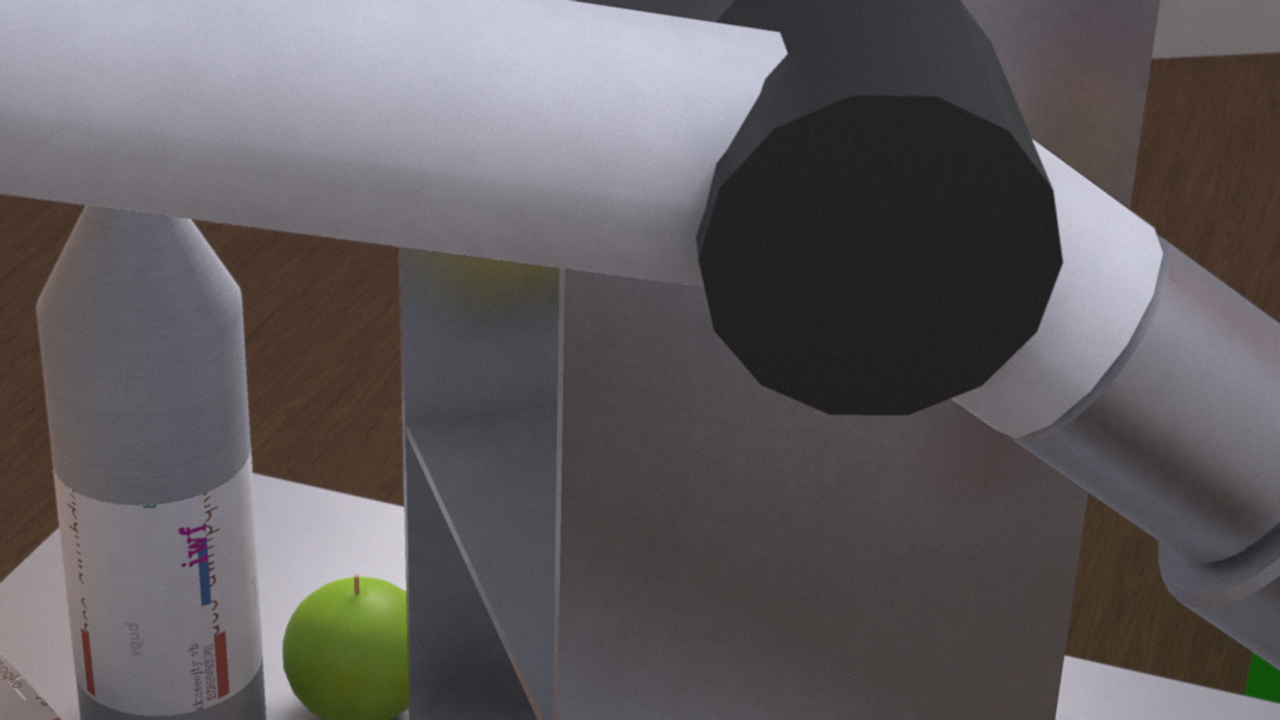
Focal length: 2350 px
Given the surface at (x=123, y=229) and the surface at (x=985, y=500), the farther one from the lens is the surface at (x=123, y=229).
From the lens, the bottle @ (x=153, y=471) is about forty inches away.
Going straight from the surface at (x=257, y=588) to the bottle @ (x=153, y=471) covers four inches.
